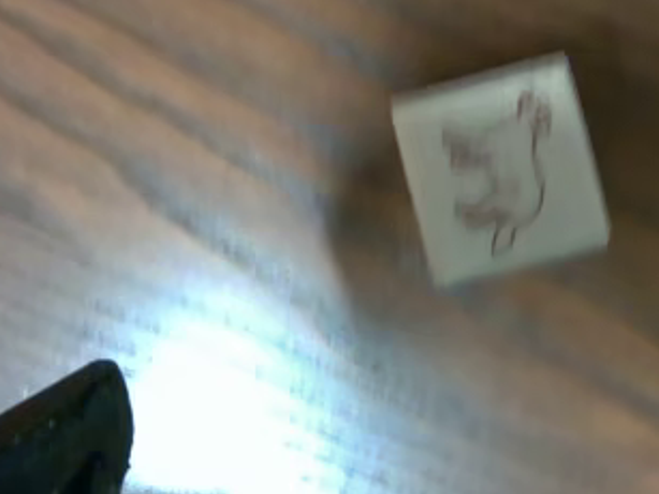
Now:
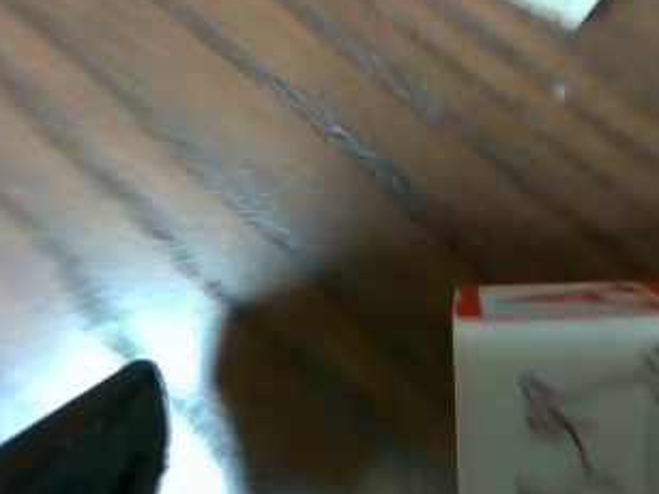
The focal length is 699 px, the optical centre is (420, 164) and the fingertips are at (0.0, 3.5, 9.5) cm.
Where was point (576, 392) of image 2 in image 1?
[478, 136]
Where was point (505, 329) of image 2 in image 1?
[423, 106]
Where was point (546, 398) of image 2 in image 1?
[460, 145]
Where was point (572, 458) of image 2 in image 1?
[484, 178]
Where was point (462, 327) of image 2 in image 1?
[397, 113]
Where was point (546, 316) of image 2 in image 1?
[448, 93]
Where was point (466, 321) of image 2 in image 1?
[400, 111]
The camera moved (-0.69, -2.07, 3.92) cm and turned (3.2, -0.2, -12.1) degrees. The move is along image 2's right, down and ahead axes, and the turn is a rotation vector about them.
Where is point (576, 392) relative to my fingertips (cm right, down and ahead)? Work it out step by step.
In image 1: (478, 136)
Lens distortion: small
Without the rotation = (478, 136) rotated by (-3.2, 0.2, 12.1) degrees = (481, 188)
Parallax in y = 188 - 392 = -204 px
Pixels from centre = 188 - 164 = 24 px
Depth = (focal length × move down - pixels from centre × move ahead) / parallax = (699 × (-2.07) - 24 × 3.92) / (-204) = (-1446.93 - 94.08) / (-204) = -1541.01 / (-204) = 7.6 cm
Right of the camera = (x - centre x) × depth / focal length = (576 - 420) × 7.6 / 699 = 1.7 cm
Down from the camera = (y - centre y) × depth / focal length = (392 - 164) × 7.6 / 699 = 2.5 cm
From the fingertips = (right, down, depth) - fingertips = (1.7, 2.5, 7.6) - (0.0, 3.5, 9.5) = (1.7, -1.0, -1.9) cm
Between the fingers? maybe
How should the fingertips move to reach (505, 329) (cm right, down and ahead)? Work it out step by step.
In image 1: (423, 106)
Lens distortion: small
Without the rotation = (423, 106) rotated by (-3.2, 0.2, 12.1) degrees = (433, 147)
Parallax in y = 147 - 329 = -182 px
Pixels from centre = 147 - 164 = -17 px
Depth = (focal length × move down - pixels from centre × move ahead) / parallax = (699 × (-2.07) - (-17) × 3.92) / (-182) = (-1446.93 - (-66.64)) / (-182) = -1380.29 / (-182) = 7.6 cm
Right of the camera = (x - centre x) × depth / focal length = (505 - 420) × 7.6 / 699 = 0.9 cm
Down from the camera = (y - centre y) × depth / focal length = (329 - 164) × 7.6 / 699 = 1.8 cm
From the fingertips = (right, down, depth) - fingertips = (0.9, 1.8, 7.6) - (0.0, 3.5, 9.5) = (0.9, -1.7, -1.9) cm
Between the fingers? no
